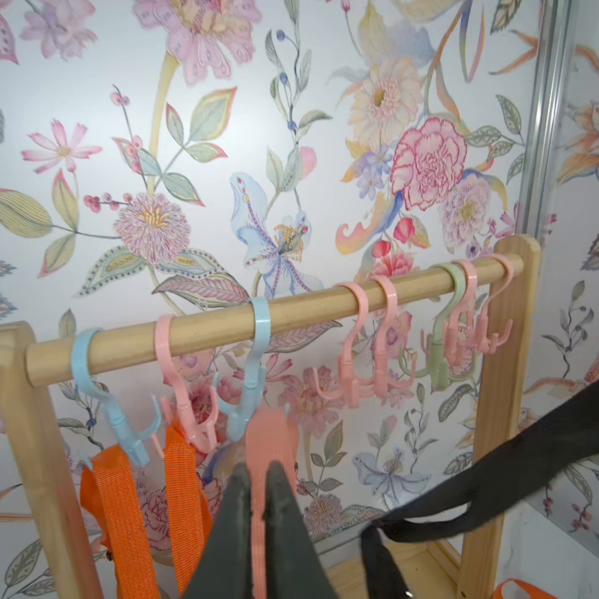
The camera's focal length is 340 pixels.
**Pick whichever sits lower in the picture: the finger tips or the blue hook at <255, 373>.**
the finger tips

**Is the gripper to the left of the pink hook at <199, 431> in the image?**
no

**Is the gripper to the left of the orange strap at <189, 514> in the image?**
no

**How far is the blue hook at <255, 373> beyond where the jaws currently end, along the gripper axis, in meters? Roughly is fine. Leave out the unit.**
0.17

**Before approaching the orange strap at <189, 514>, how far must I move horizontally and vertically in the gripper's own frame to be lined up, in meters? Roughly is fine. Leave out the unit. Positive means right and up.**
(-0.05, -0.16)

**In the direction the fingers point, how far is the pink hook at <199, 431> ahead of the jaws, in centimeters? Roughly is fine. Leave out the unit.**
14

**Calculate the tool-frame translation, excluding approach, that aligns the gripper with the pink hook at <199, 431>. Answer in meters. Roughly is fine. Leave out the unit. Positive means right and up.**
(-0.05, -0.13)

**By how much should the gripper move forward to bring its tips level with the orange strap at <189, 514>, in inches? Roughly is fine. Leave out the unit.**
4

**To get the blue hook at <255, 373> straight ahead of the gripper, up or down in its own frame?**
down

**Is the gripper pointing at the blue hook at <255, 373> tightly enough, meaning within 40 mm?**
no

